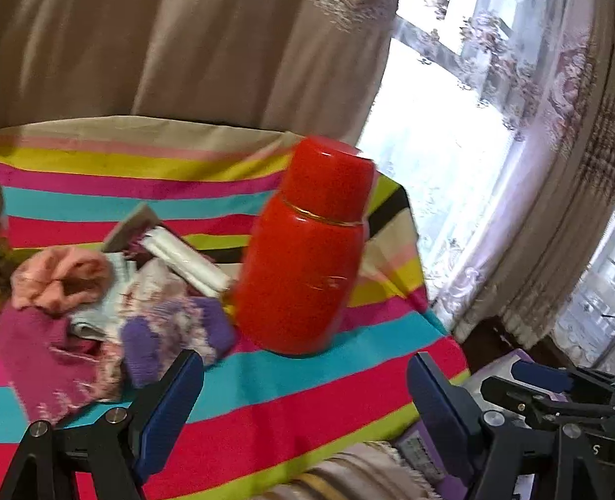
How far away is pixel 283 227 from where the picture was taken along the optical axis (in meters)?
0.281

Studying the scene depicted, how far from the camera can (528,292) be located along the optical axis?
1.438 meters

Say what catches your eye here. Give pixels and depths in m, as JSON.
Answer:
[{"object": "red flask", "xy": [304, 250], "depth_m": 0.278}]

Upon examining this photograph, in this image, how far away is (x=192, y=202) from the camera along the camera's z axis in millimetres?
586

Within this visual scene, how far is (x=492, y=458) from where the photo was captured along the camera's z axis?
2.01 inches

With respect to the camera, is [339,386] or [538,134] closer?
[339,386]

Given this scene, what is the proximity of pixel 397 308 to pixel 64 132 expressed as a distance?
69.7 cm

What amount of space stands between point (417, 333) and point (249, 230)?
350 millimetres

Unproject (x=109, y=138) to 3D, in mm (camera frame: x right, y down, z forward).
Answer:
(-385, -226, 477)

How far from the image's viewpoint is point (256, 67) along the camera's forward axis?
55.6cm

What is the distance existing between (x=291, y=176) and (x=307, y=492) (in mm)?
265

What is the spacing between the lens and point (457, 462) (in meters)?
0.060

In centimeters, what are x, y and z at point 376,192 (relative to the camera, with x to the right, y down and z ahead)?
(13.1, -11.2, 56.8)

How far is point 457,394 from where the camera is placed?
0.259 feet

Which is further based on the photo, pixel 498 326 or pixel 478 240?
pixel 498 326

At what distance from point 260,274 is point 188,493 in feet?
0.721

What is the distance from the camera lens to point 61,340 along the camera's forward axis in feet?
0.689

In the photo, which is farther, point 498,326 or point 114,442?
point 498,326
